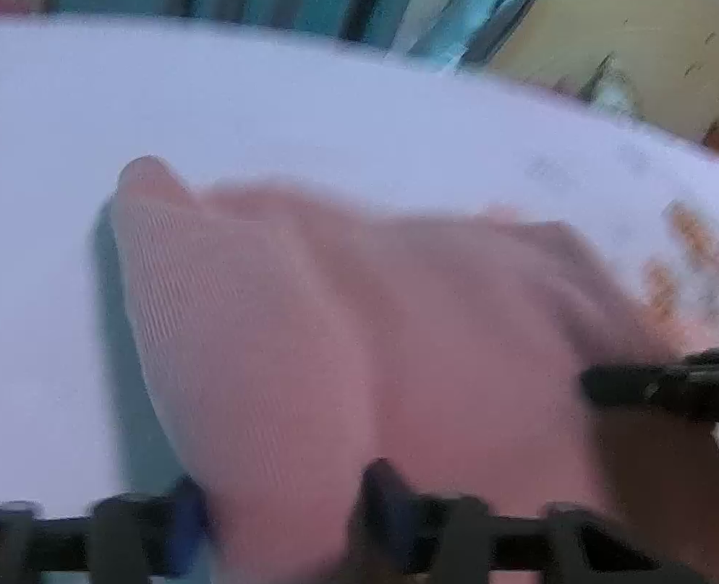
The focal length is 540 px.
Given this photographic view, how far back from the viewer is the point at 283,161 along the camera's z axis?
36.1 centimetres

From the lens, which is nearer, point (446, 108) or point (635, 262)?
point (635, 262)

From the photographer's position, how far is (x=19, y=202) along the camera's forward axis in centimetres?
25.5

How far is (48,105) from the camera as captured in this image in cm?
32.2

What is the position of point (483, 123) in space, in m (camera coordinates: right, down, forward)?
(0.134, -0.178, 0.541)

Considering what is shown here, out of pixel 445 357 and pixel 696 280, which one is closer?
pixel 445 357

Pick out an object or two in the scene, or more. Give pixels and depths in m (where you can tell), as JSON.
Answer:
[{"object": "pink garment", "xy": [340, 348]}, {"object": "cream curved headboard", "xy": [651, 45], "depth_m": 1.595}]

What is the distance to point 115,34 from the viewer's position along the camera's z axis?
0.428m

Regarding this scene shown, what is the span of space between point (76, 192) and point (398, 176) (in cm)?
22.9

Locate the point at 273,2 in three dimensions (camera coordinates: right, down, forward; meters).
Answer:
(-0.193, -0.740, 1.213)

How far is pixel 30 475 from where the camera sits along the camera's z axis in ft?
0.539

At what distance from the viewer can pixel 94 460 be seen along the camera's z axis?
18.0 centimetres

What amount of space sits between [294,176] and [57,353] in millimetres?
201

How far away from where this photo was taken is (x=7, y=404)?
17.9 centimetres

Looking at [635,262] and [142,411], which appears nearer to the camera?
[142,411]

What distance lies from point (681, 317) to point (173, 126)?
1.525 ft

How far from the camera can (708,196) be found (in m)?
0.765

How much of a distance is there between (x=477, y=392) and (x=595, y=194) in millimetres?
419
